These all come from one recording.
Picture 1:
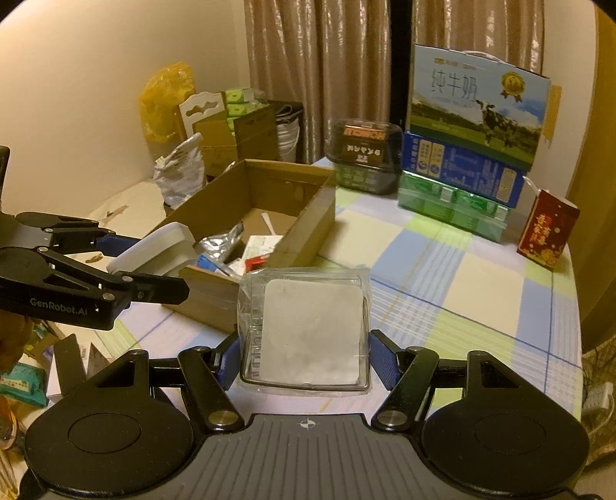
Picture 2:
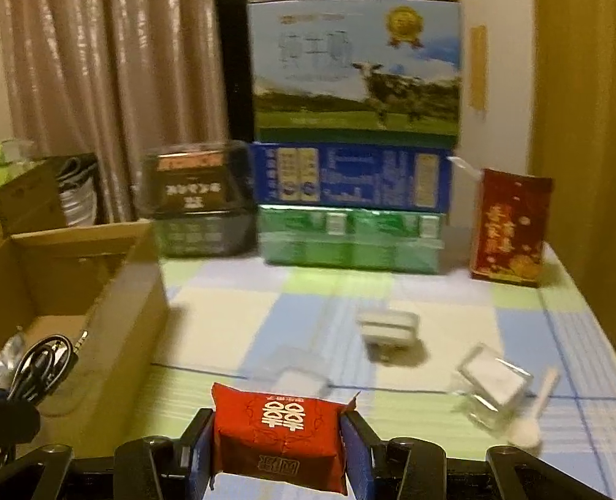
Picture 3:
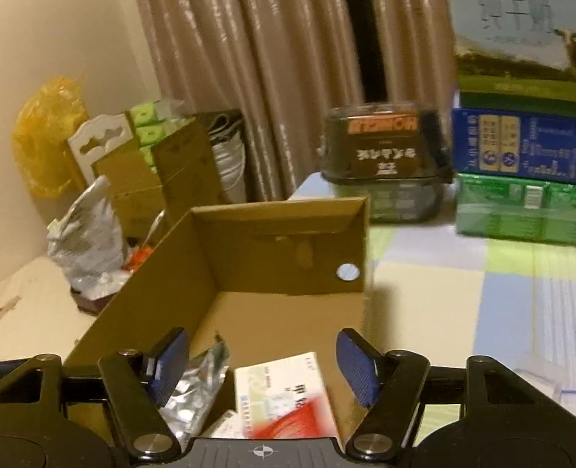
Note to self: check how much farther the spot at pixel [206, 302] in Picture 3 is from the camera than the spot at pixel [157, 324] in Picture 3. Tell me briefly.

It's 103 millimetres deeper.

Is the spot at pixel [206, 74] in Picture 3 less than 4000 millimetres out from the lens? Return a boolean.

true

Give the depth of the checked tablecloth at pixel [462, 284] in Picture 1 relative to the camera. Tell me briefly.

I'd say 465 millimetres.

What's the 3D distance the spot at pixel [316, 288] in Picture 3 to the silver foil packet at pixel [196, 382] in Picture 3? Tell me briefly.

I'd say 202 millimetres.

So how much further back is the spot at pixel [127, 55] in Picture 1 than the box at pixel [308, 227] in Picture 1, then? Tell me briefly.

Approximately 597 millimetres.

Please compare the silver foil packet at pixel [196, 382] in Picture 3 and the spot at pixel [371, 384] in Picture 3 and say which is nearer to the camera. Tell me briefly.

The spot at pixel [371, 384] in Picture 3.

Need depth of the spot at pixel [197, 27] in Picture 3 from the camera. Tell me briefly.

Around 1536 millimetres.

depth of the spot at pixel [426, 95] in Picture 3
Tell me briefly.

It's 1338 millimetres away.

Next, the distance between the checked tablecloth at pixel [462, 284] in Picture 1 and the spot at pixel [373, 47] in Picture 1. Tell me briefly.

The distance is about 1441 millimetres.

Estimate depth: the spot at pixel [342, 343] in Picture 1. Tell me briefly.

Its depth is about 126 millimetres.

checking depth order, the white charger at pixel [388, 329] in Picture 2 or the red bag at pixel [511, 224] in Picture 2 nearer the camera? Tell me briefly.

I'd say the white charger.

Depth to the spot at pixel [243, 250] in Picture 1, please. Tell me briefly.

I'd estimate 517 millimetres.

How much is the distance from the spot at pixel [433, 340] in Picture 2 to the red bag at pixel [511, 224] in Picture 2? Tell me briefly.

About 201 millimetres.

